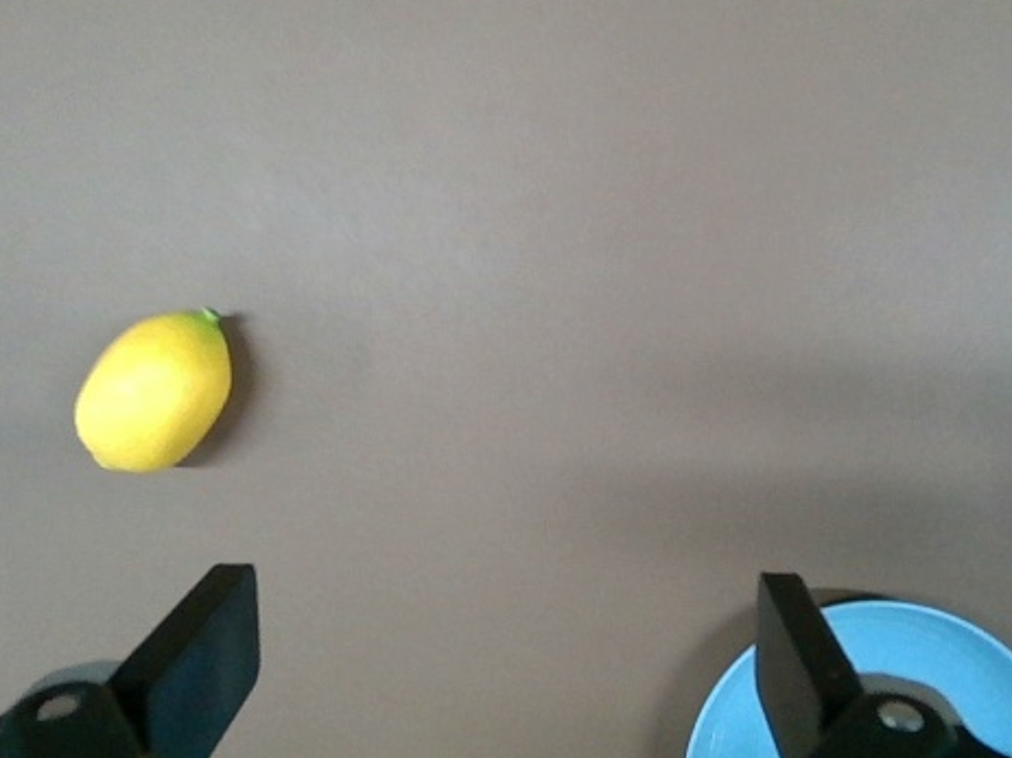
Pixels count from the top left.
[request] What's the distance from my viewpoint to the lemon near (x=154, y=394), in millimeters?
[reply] 411 mm
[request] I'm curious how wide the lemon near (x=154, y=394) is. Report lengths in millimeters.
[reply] 85 mm
